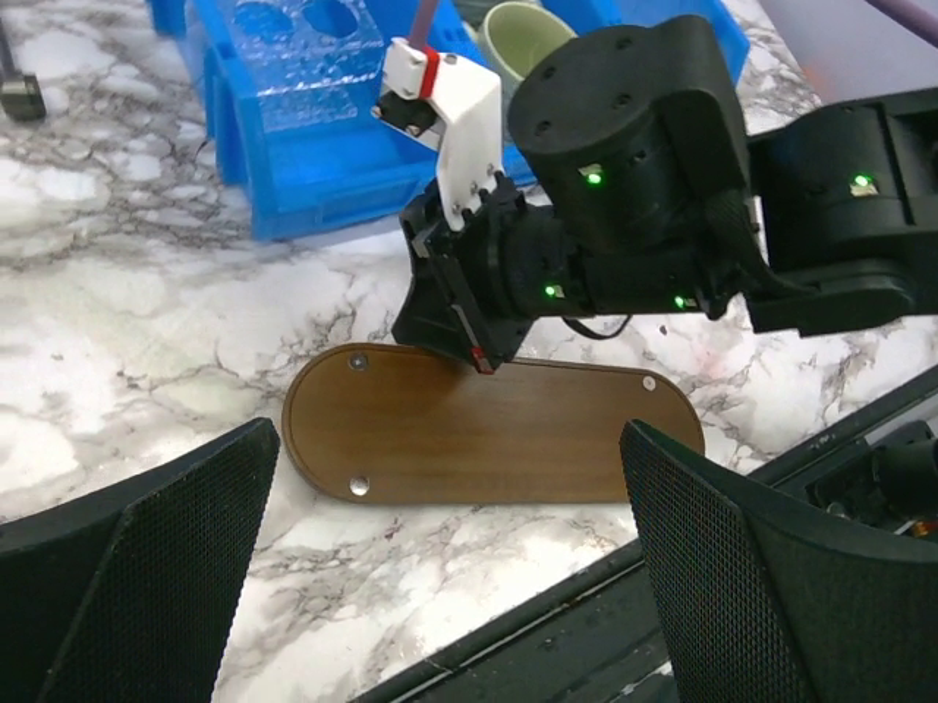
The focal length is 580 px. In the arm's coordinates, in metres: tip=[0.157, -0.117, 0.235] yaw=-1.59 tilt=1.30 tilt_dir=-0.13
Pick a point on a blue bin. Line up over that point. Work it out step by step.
Blue bin: at (285, 72)
Where the gripper would land: (323, 530)
Gap right in the picture ≈ -0.061 m
Gap up in the picture ≈ 0.272 m
Picture right, in the arm's axes = (cos(yaw), sin(yaw)) = (cos(-1.59), sin(-1.59)) = (-0.019, -1.000)
Picture up, in the arm's axes = (-sin(yaw), cos(yaw)) = (1.000, -0.019)
Move = gap right * picture right + gap up * picture up = -0.061 * (-0.019, -1.000) + 0.272 * (1.000, -0.019) = (0.273, 0.056) m
Goal = tip + move = (0.157, -0.117) + (0.273, 0.056) = (0.430, -0.061) m
Length of the move = sqrt(0.273^2 + 0.056^2) = 0.279 m
Lined up before the move (within 0.02 m)? 0.279 >= 0.02, so no
